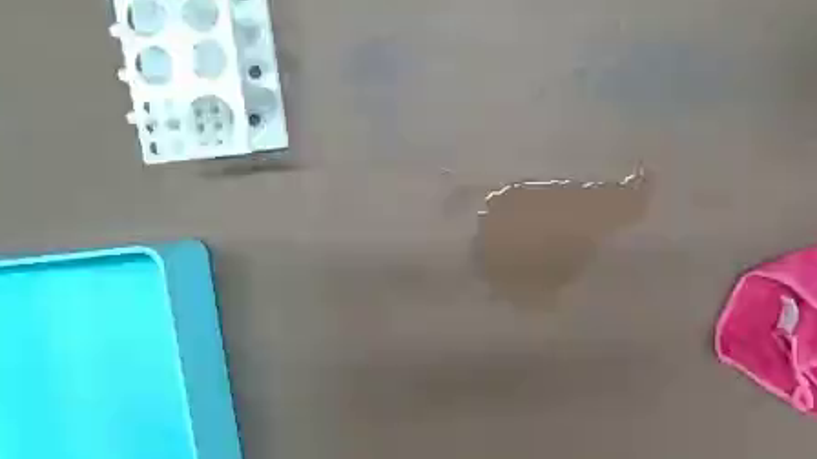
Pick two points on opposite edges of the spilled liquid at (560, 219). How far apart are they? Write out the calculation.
Physical size: about 7.9 cm
Edge pixels: (556, 181), (568, 282)
Size in pixels = sqrt((568 - 556)^2 + (282 - 181)^2) = 102 px
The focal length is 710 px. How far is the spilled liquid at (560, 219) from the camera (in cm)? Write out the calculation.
Depth = focal length * physical size / size in pixels = 710 * 7.9 / 102 = 55.0 cm
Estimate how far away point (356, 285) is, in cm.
55.6
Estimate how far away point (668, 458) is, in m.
0.581
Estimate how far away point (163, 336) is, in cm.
56.7
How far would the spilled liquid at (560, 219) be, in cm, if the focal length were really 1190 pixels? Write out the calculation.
Depth = focal length * physical size / size in pixels = 1190 * 7.9 / 102 = 92.2 cm
